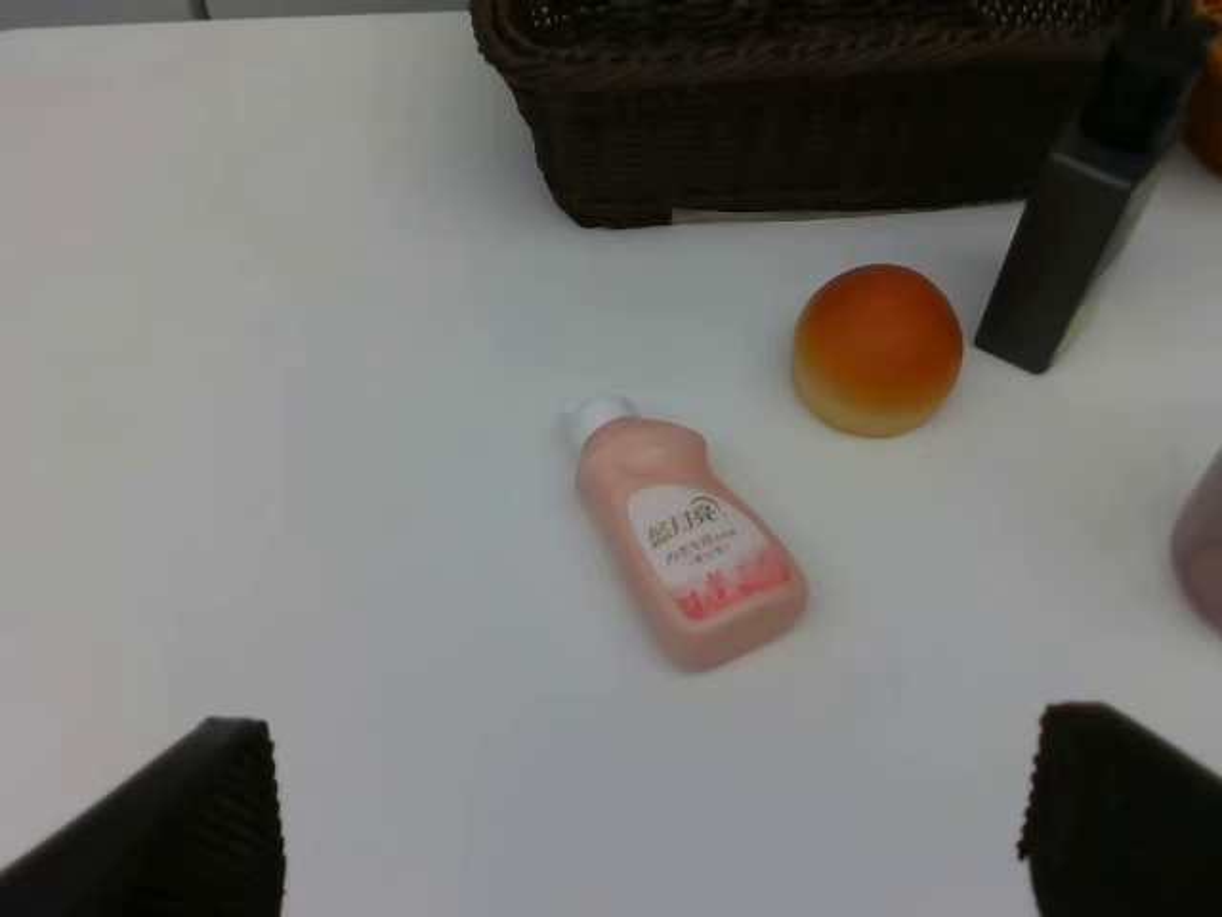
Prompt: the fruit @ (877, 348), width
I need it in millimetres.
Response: 66

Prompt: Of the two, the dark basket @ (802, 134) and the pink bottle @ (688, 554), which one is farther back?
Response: dark basket

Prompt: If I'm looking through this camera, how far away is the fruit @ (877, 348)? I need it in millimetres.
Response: 448

